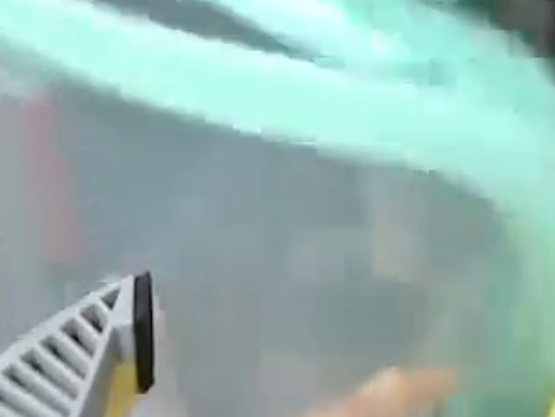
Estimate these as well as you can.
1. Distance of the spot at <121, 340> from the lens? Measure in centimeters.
Maybe 11.8 centimeters.
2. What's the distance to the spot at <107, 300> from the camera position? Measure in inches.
That's 5.0 inches.
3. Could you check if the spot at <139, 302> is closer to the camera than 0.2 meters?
yes
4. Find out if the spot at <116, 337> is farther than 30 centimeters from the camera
no
